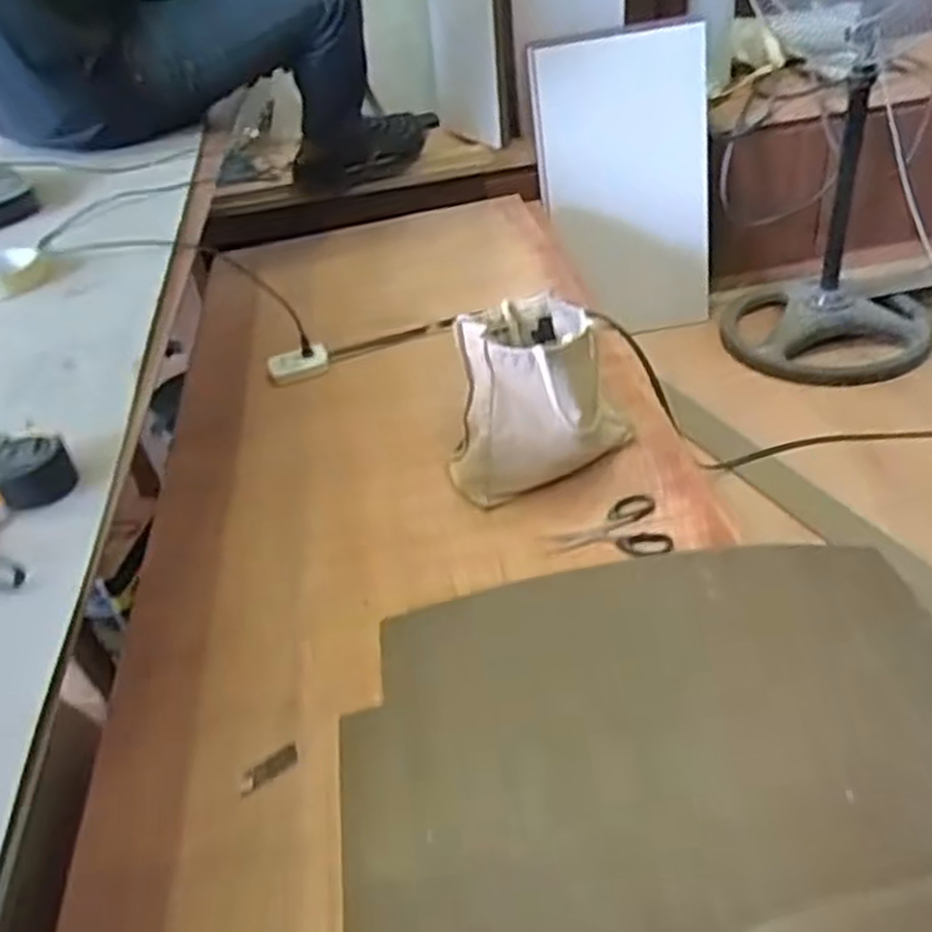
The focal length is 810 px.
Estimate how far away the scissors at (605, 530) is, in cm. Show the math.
Edge pixels: (550, 540), (673, 540)
Physical size across the line of sight ≈ 12.5 cm
Size in the image = 673 − 550 = 123 px
Distance = focal length × physical size / size in the image = 810 × 12.5 / 123 = 82.3 cm
